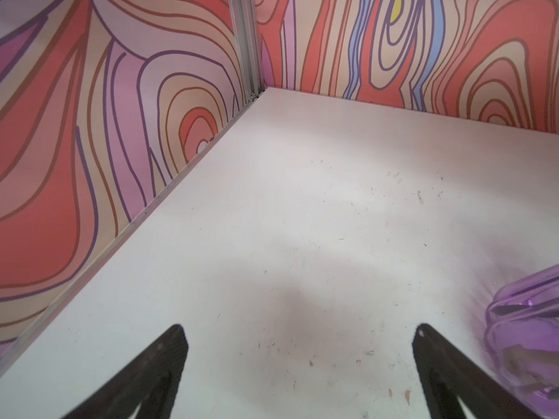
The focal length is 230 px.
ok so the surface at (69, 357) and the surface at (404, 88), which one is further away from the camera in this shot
The surface at (404, 88).

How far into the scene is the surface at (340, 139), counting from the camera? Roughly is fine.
0.37 m.

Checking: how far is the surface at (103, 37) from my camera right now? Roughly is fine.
0.27 m.

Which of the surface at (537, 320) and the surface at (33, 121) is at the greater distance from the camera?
The surface at (33, 121).

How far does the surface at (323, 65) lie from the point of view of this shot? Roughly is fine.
0.46 m.

